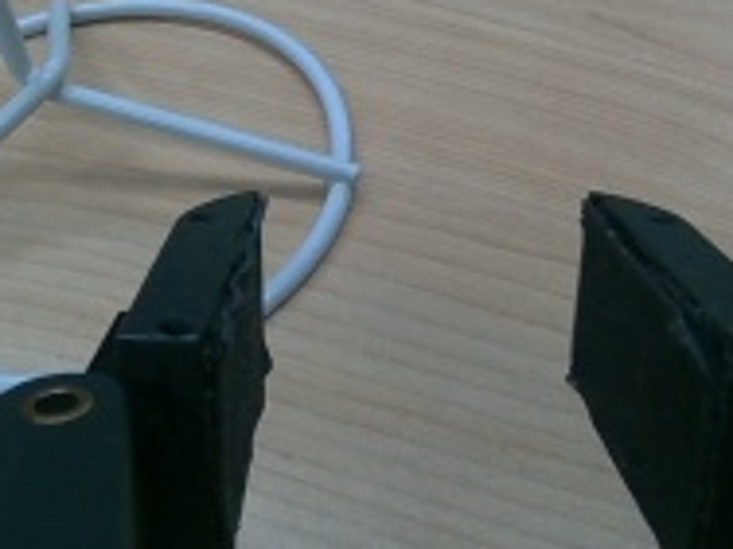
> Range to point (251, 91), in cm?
23.2 cm
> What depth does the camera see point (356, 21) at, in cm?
25.3 cm
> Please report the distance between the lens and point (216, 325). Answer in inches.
3.0 in
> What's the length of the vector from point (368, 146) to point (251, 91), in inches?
1.6 in
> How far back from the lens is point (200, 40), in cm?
24.7 cm
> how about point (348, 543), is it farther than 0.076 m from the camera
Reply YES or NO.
YES
